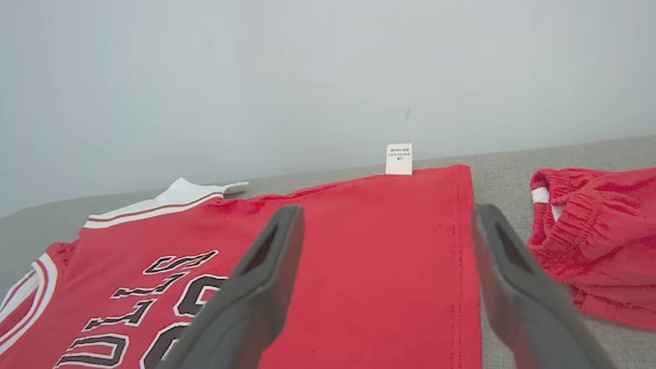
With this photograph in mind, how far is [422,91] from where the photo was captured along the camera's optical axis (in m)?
0.557

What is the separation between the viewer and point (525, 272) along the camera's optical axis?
81 mm

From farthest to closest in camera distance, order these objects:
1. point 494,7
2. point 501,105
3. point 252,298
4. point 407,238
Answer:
1. point 501,105
2. point 494,7
3. point 407,238
4. point 252,298

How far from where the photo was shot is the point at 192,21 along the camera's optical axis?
0.604m

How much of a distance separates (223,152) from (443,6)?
0.408 m

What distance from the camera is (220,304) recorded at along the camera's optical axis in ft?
0.271

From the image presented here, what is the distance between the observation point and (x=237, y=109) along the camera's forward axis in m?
0.658

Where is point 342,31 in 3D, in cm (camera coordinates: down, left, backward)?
(-19.9, -1.9, -54.8)

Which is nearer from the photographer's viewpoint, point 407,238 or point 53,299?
point 407,238

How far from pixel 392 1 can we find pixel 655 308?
433mm

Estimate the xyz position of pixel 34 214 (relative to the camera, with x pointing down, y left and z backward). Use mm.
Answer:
(40, 388, -624)

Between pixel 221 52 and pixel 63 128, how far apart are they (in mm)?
350

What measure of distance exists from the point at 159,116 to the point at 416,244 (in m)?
0.534

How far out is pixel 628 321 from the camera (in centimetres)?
21.2

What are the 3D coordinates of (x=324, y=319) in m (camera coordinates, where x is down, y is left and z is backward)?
(0.088, 0.001, -0.284)

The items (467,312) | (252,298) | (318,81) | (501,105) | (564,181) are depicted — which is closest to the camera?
(252,298)

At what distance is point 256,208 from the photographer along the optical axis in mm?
426

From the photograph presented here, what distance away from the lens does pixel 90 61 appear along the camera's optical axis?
2.267 ft

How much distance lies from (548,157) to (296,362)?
0.297m

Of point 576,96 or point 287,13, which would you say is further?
point 287,13

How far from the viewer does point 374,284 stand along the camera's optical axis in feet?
0.974

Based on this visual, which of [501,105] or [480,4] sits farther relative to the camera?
[501,105]

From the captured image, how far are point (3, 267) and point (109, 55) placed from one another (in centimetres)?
33.1
